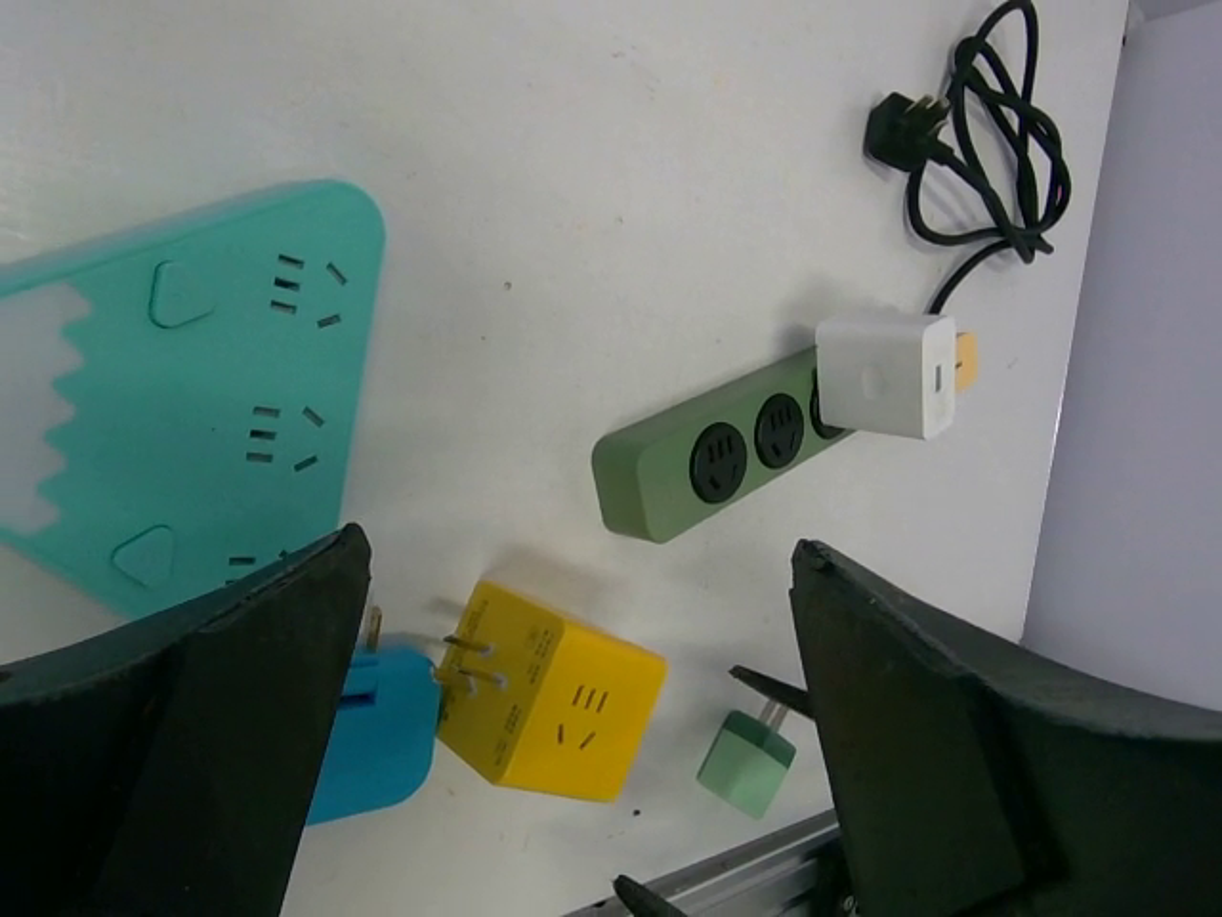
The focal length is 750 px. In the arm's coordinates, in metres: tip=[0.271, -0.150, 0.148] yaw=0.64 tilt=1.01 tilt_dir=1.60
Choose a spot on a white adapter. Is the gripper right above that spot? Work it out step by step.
White adapter: at (884, 363)
Going straight down, the gripper lands at: (354, 488)
Error right in the picture ≈ 0.230 m
Error up in the picture ≈ 0.042 m
Picture right, in the arm's axes = (cos(yaw), sin(yaw)) = (cos(0.64), sin(0.64)) = (0.802, 0.597)
Picture up, in the arm's axes = (-sin(yaw), cos(yaw)) = (-0.597, 0.802)
Move = error right × picture right + error up × picture up = 0.230 × (0.802, 0.597) + 0.042 × (-0.597, 0.802) = (0.159, 0.171) m
New position = tip + move = (0.271, -0.150) + (0.159, 0.171) = (0.430, 0.021) m
Length of the move = √(0.159² + 0.171²) = 0.233 m
Lined up (within 0.02 m)? 0.233 ≥ 0.02, so no
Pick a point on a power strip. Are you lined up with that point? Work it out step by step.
Power strip: at (684, 463)
Going straight down, the gripper lands at: (354, 488)
Error right in the picture ≈ 0.146 m
Error up in the picture ≈ -0.003 m
Picture right, in the arm's axes = (cos(yaw), sin(yaw)) = (cos(0.64), sin(0.64)) = (0.802, 0.597)
Picture up, in the arm's axes = (-sin(yaw), cos(yaw)) = (-0.597, 0.802)
Move = error right × picture right + error up × picture up = 0.146 × (0.802, 0.597) + (-0.003) × (-0.597, 0.802) = (0.119, 0.085) m
New position = tip + move = (0.271, -0.150) + (0.119, 0.085) = (0.390, -0.065) m
Length of the move = √(0.119² + 0.085²) = 0.146 m
Lined up (within 0.02 m)? 0.146 ≥ 0.02, so no
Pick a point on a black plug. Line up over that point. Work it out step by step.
Black plug: at (902, 128)
Going straight down, the gripper lands at: (354, 488)
Error right in the picture ≈ 0.316 m
Error up in the picture ≈ 0.173 m
Picture right, in the arm's axes = (cos(yaw), sin(yaw)) = (cos(0.64), sin(0.64)) = (0.802, 0.597)
Picture up, in the arm's axes = (-sin(yaw), cos(yaw)) = (-0.597, 0.802)
Move = error right × picture right + error up × picture up = 0.316 × (0.802, 0.597) + 0.173 × (-0.597, 0.802) = (0.150, 0.327) m
New position = tip + move = (0.271, -0.150) + (0.150, 0.327) = (0.421, 0.177) m
Length of the move = √(0.150² + 0.327²) = 0.360 m
Lined up before moving (within 0.02 m)? 0.360 ≥ 0.02, so no
